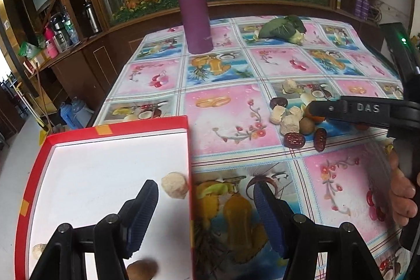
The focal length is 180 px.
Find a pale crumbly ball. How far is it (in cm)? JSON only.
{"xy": [175, 185], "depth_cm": 17.5}
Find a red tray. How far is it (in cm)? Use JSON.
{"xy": [106, 131], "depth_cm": 22.8}
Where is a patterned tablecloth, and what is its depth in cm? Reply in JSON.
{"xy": [231, 113], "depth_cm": 25.6}
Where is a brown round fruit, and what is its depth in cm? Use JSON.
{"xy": [142, 271], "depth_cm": 11.5}
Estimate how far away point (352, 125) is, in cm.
20.7
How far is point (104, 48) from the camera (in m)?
1.117
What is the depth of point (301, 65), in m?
0.319
